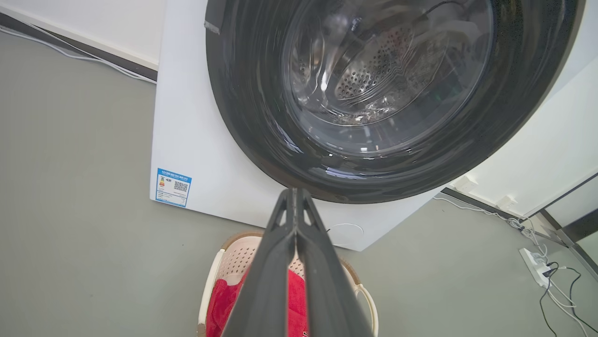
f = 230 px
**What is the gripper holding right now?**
Nothing that can be seen

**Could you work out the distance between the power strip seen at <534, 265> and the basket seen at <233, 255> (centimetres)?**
134.1

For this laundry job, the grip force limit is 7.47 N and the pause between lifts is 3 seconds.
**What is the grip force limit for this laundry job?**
The grip force limit is 7.47 N.

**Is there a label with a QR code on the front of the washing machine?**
Yes, a blue and white one

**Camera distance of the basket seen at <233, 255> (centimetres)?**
41.4

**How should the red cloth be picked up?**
Pinch a loose fold of it and lift slowly so it doesn't snag on the rim.

